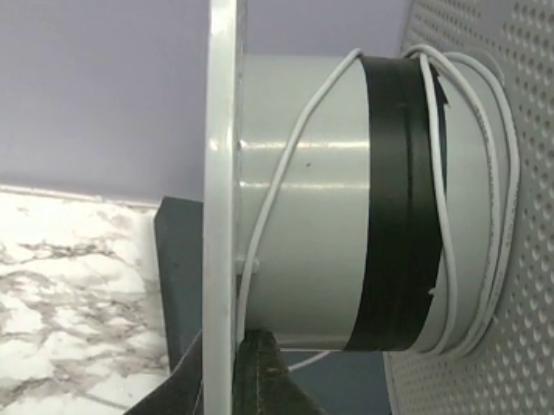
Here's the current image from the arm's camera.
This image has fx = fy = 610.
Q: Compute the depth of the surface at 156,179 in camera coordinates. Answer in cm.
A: 75.7
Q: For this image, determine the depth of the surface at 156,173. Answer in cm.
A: 74.7
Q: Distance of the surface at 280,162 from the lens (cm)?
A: 13.4
